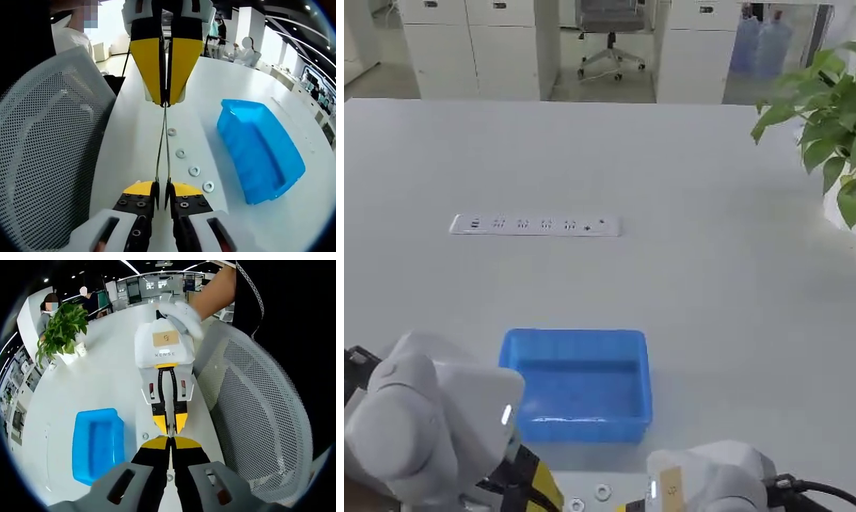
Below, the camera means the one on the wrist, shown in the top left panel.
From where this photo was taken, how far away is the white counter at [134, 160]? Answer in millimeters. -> It's about 157mm away.
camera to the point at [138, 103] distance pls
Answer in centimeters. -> That's 25.3cm.
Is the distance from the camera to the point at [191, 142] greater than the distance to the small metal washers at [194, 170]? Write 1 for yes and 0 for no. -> 1
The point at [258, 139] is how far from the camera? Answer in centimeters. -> About 19.2cm.
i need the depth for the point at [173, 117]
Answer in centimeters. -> Around 22.5cm.
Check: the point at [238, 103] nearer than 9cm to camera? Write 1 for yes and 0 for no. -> 0
